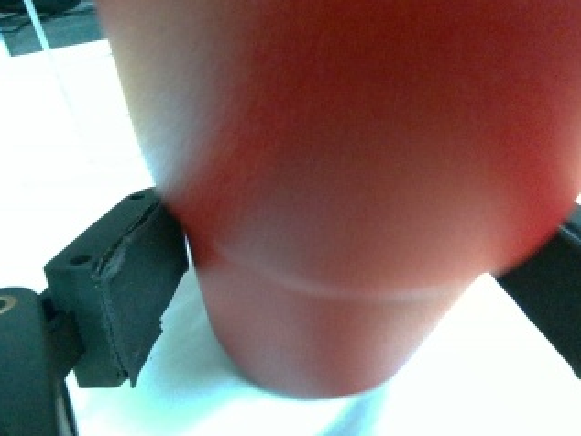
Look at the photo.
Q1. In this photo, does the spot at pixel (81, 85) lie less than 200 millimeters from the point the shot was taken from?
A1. Nope

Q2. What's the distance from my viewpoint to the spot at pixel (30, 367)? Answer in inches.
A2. 2.2 inches or so.

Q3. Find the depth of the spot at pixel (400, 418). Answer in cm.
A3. Around 12.6 centimeters.

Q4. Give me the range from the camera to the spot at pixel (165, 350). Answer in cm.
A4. It's 13.8 centimeters away.

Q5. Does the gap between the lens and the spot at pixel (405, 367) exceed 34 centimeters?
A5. Nope

